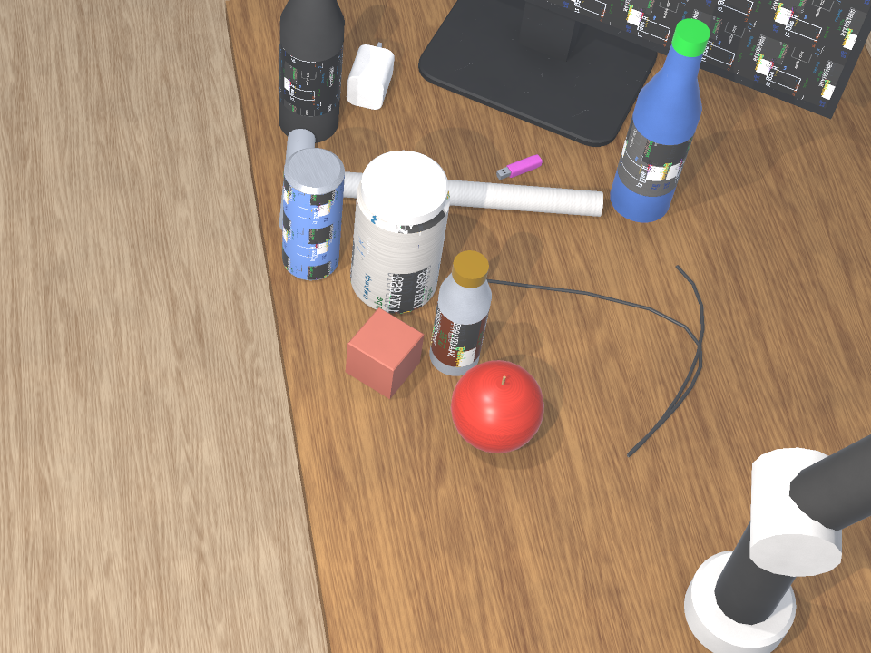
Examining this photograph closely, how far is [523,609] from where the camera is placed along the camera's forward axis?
127.7 centimetres

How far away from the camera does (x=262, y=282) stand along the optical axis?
2.259 meters

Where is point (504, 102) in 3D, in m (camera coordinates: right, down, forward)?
(0.071, -0.228, 1.582)

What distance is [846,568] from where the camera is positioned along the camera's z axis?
1.326m

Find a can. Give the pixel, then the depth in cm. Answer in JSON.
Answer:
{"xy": [312, 213], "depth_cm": 135.9}

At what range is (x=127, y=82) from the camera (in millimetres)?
2454

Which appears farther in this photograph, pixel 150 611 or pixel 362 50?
pixel 150 611

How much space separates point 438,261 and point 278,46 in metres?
0.354

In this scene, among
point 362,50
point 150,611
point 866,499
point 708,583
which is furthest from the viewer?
point 150,611

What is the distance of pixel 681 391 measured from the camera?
141.0 cm

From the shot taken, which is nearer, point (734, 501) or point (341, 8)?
point (734, 501)

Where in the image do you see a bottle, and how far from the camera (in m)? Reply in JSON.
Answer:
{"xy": [661, 130], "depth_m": 1.413}

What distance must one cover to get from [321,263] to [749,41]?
1.519 ft

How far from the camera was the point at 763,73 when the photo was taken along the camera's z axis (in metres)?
1.507

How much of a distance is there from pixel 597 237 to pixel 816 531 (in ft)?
1.580

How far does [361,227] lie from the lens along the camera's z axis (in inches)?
53.25

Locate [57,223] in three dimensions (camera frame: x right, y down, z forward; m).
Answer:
(-0.556, -0.152, 2.285)

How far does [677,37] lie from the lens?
134.8cm

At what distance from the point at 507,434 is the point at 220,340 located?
3.153 ft
